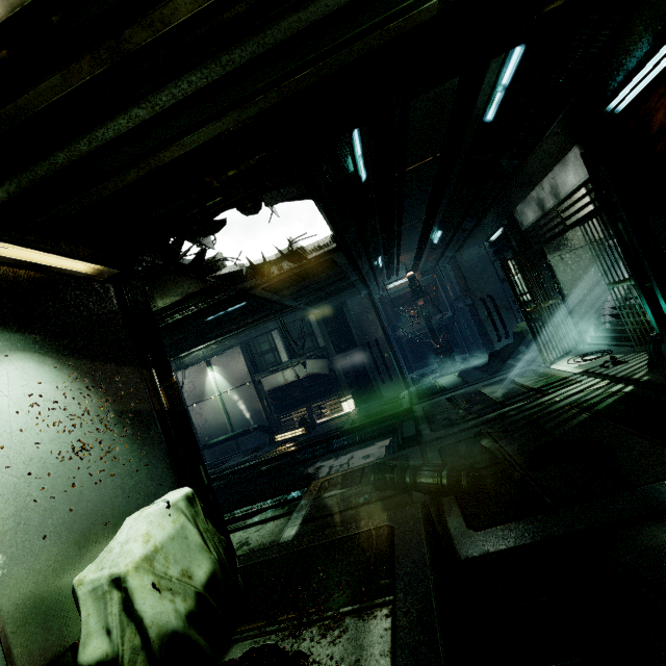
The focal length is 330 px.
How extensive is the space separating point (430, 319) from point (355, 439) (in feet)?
24.7

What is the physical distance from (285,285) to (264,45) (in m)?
6.39

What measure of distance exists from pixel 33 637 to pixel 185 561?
0.83 m

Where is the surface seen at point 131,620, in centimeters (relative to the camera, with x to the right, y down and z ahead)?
(-112, 160, 185)

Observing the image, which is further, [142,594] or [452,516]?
[452,516]

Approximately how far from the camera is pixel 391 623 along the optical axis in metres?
1.88

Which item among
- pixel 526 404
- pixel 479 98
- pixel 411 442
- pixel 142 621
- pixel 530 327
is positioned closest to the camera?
pixel 142 621

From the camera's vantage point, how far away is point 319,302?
11836 millimetres

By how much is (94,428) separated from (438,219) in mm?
9827

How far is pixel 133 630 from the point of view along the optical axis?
184cm

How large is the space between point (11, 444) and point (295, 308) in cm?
935

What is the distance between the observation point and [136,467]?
2.99 metres

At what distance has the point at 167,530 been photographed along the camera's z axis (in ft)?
7.41

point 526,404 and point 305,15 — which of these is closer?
point 305,15

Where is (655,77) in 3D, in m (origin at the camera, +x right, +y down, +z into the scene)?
(4.25, -3.37, 4.39)

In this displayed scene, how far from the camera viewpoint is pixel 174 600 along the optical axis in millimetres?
1962

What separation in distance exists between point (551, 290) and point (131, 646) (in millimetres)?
10676

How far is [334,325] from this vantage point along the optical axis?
1389cm

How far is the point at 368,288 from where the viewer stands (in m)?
13.5

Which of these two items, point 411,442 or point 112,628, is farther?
point 411,442

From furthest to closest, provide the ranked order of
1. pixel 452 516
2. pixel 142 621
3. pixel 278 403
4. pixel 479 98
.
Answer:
pixel 278 403 → pixel 479 98 → pixel 452 516 → pixel 142 621

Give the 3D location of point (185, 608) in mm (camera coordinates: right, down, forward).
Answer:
(-875, 1636, 1979)

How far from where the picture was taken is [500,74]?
4.49m
